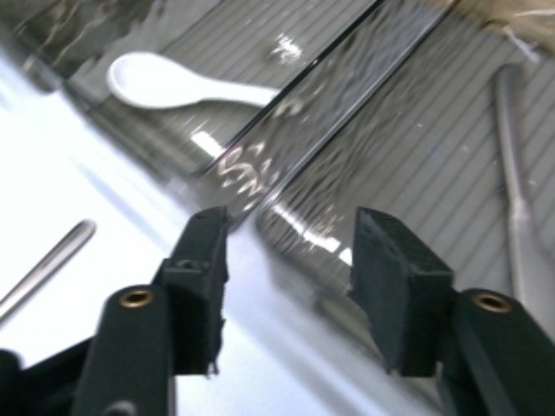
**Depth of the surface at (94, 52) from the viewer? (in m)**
0.289

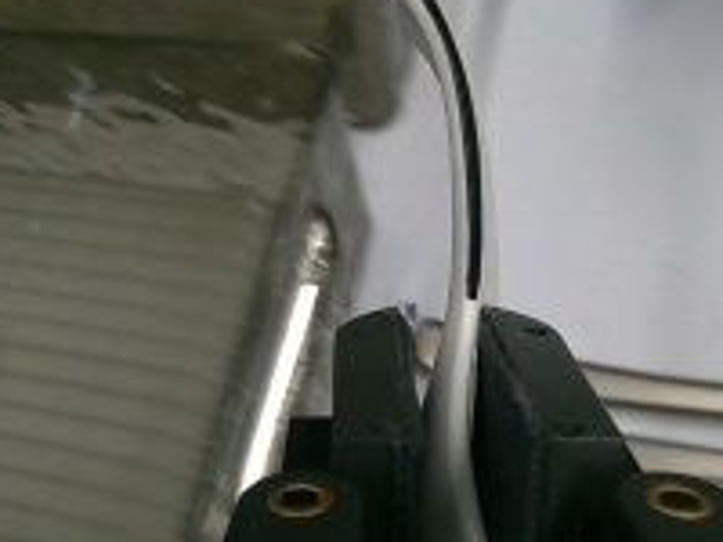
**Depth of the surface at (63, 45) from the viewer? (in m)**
0.247

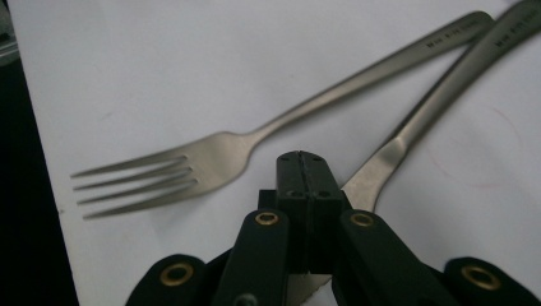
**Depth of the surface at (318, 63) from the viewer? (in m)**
0.132

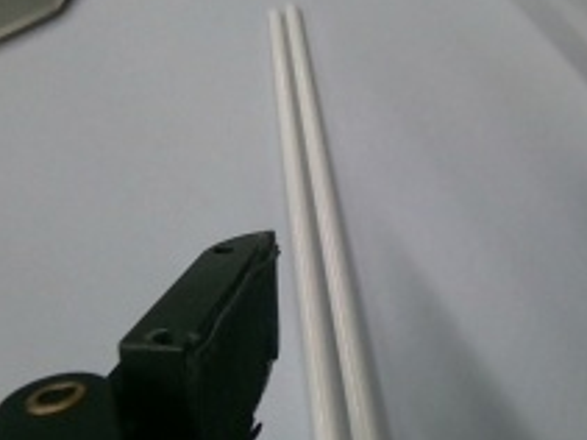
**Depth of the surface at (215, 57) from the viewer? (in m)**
0.204

